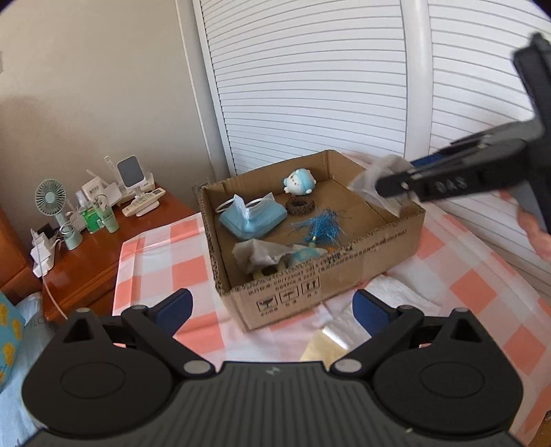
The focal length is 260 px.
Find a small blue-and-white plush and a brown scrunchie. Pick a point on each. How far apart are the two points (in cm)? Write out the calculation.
Small blue-and-white plush: pixel (299, 181), depth ≈ 42.8 cm
Brown scrunchie: pixel (301, 206), depth ≈ 40.4 cm
Gap across the image ≈ 4.5 cm
Depth gap = 42.8 - 40.4 = 2.4 cm
Straight-line distance = √(gap across the image² + depth gap²) = √(4.5² + 2.4²) = 5.1 cm
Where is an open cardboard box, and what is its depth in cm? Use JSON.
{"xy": [344, 272], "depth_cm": 26.7}
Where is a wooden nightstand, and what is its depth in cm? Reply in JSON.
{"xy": [90, 254], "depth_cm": 53.6}
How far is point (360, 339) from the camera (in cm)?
23.5
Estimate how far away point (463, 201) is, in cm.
39.3
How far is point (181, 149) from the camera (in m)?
0.925
